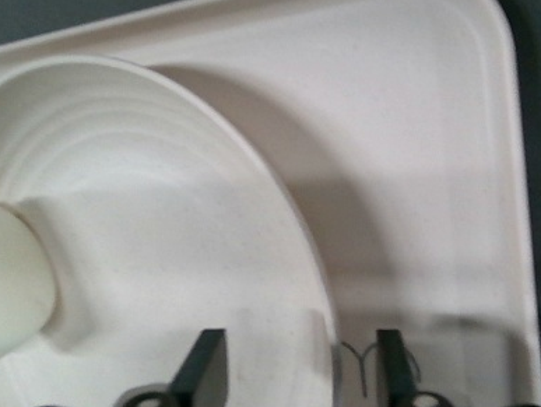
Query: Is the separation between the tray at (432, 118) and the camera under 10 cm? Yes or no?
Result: No
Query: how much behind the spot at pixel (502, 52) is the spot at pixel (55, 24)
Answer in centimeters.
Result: 8.0 cm
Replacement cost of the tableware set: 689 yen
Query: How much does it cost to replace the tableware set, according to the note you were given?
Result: 689 yen
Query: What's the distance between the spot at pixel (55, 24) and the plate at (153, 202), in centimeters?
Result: 8.6 cm
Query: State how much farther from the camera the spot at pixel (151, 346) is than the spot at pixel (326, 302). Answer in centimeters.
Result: 4.5 cm
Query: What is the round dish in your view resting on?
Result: It is resting on a pale tray with rounded corners.
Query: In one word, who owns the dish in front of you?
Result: Unknown
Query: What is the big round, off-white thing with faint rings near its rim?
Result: It looks like a plate or shallow dish.
